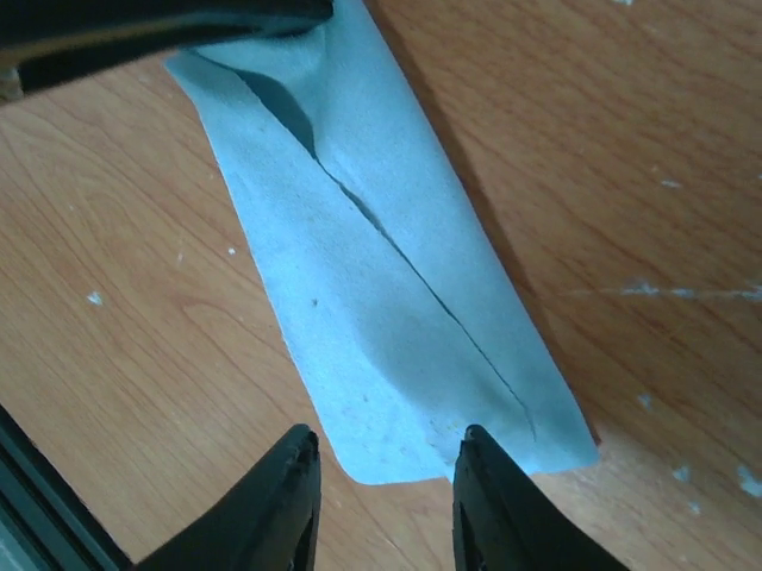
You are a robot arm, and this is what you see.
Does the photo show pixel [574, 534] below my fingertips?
Yes.
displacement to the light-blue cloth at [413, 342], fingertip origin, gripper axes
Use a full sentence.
In the tool frame, the light-blue cloth at [413, 342] is offset from the fingertips by 0.6 centimetres right, 0.6 centimetres up and 2.7 centimetres forward.
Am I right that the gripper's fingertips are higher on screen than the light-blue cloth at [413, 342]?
No.
